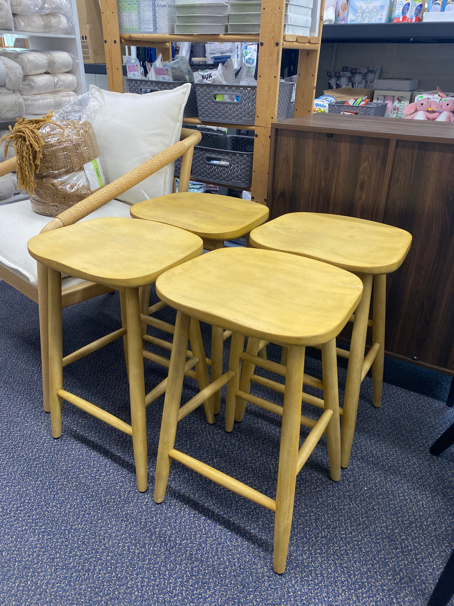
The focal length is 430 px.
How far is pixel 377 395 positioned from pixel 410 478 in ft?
0.96

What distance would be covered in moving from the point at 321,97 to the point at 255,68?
1.02 m

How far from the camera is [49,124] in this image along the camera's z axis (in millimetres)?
1438

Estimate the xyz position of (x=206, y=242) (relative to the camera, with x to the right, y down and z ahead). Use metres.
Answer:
(-0.06, -0.18, 1.29)

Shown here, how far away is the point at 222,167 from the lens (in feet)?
6.01

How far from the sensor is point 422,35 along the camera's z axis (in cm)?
233

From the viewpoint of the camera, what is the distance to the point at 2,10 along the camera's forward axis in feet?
7.25

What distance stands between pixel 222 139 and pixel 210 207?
36.5 inches

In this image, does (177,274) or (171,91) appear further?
(171,91)

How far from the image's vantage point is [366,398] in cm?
148

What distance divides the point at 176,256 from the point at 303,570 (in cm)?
76

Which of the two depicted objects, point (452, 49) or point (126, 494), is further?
point (452, 49)

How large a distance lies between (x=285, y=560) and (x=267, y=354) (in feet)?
2.71

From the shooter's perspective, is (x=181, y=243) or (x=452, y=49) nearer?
(x=181, y=243)

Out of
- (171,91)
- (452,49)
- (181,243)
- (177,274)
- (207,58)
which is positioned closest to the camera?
(177,274)

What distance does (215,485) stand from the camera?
115 centimetres

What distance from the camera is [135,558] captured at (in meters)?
0.97

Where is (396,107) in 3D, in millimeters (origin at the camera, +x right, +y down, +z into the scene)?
(1067, -1229, 2699)

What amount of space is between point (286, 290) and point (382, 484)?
0.68m

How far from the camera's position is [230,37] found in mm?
1573

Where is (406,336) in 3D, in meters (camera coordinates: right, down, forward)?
(0.59, 0.11, 1.40)

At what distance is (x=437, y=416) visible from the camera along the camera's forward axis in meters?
1.40

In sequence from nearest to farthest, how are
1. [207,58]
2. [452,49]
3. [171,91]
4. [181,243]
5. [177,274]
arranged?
1. [177,274]
2. [181,243]
3. [171,91]
4. [207,58]
5. [452,49]
